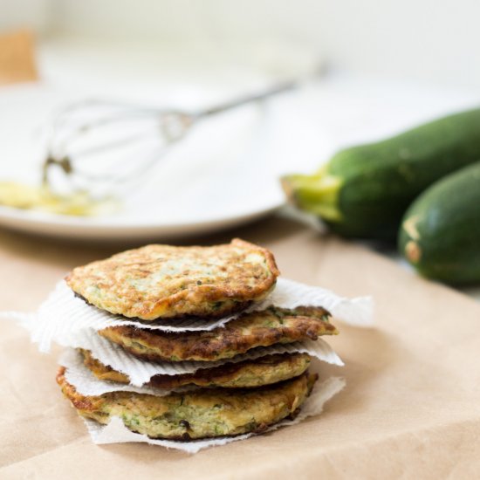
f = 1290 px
[request] teleop here, will the zucchini stem fit between the pads at 1 cm open? (yes/no)
[reply] No.
